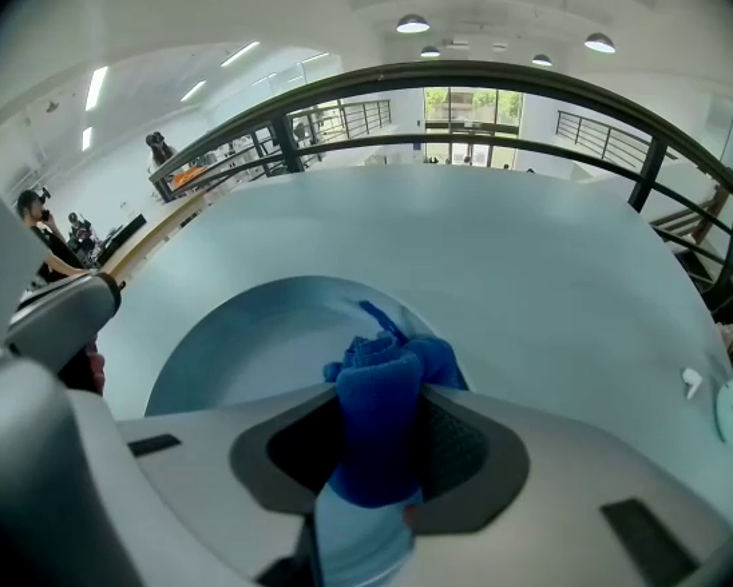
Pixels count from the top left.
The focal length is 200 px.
**Question:** At what distance from the camera does the surface at (498, 108) appear? Roughly is fine. Reply in plain English.
**Answer:** Roughly 148 inches from the viewpoint.

**Question:** What distance is the surface at (451, 217) from the camera at? Roughly is fine. Reply in plain English.
**Answer:** Roughly 10 inches from the viewpoint.

**Question:** What's the length of the vector from the surface at (312, 163) to the surface at (218, 328)? Roughly is fine. Reply in plain English.
**Answer:** 144 inches

**Question:** Give the depth of the surface at (312, 163) relative to the camera. Roughly is fine. Reply in plain English.
**Answer:** 116 inches.

**Question:** How far from the camera would you say the surface at (325, 266) is? Roughly is fine. Reply in plain English.
**Answer:** About 9 inches.

